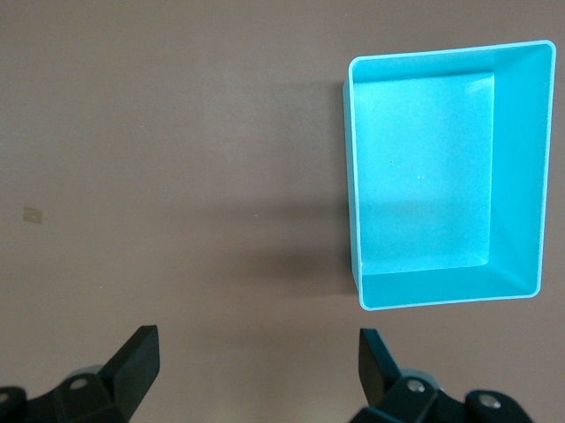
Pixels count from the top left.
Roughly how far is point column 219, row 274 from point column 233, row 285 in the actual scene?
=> 2.9 cm
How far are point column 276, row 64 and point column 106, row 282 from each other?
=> 43.0 cm
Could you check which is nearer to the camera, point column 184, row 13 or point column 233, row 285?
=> point column 184, row 13
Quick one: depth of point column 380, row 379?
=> 11.6 cm
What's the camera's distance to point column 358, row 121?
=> 50.3 cm
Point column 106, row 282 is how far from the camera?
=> 54.7 cm
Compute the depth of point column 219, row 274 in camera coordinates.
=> 54.6 cm
